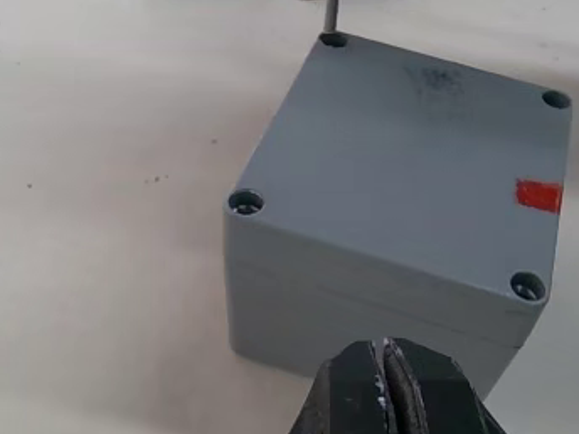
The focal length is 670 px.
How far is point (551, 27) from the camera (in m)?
0.30
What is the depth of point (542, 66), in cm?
27.8
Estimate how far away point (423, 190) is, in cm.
14.6
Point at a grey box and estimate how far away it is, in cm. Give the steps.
Pixel: (393, 207)
Edge pixels: (240, 181), (553, 266)
Apparent size = sqrt((553 - 240)^2 + (266 - 181)^2) = 324 px
Physical size ≈ 6.8 cm
Depth = focal length * physical size / apparent size = 670 * 6.8 / 324 = 14.1 cm
